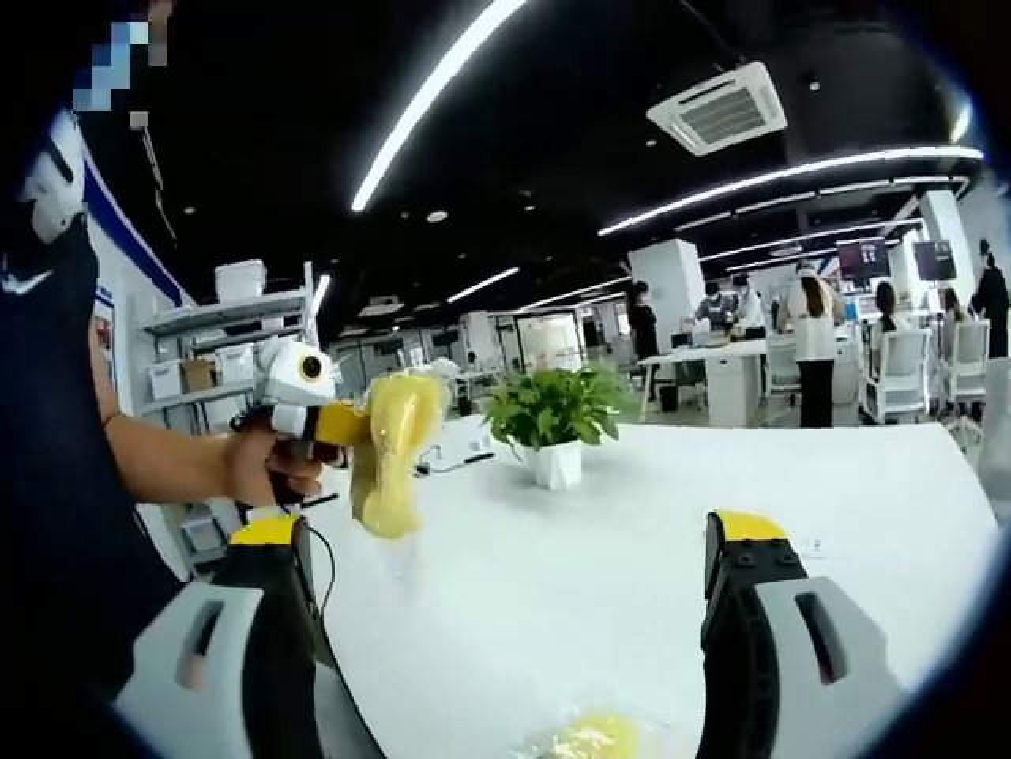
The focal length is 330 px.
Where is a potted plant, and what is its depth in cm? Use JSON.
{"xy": [545, 411], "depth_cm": 73.8}
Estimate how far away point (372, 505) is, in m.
0.150
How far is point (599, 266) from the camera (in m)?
5.593
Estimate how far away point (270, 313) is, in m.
2.112
